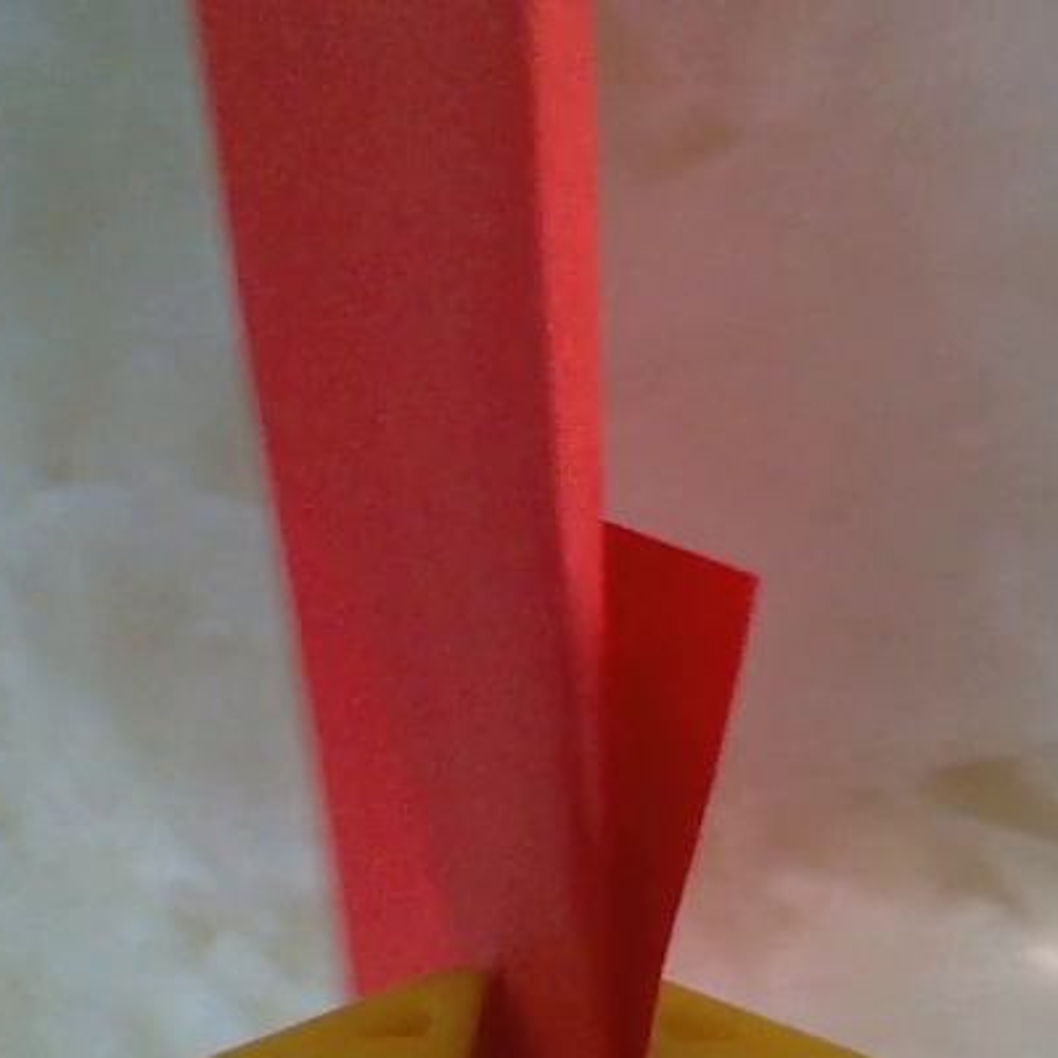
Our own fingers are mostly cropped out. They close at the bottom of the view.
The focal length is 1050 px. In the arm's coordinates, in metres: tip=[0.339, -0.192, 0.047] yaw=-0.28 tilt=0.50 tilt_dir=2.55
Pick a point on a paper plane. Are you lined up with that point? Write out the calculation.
Paper plane: at (427, 530)
Going straight down, the gripper lands at: (547, 1023)
Gap right in the image ~ -0.029 m
Gap up in the image ~ 0.037 m
Image right, in the arm's axes = (cos(yaw), sin(yaw)) = (cos(-0.28), sin(-0.28)) = (0.961, -0.276)
Image up, in the arm's axes = (-sin(yaw), cos(yaw)) = (0.276, 0.961)
Move = gap right * image right + gap up * image up = -0.029 * (0.961, -0.276) + 0.037 * (0.276, 0.961) = (-0.018, 0.044) m
Goal = tip + move = (0.339, -0.192) + (-0.018, 0.044) = (0.321, -0.148) m
Distance to move = sqrt((-0.018)**2 + 0.044**2) = 0.048 m
Lined up (within 0.02 m)? 0.048 >= 0.02, so no
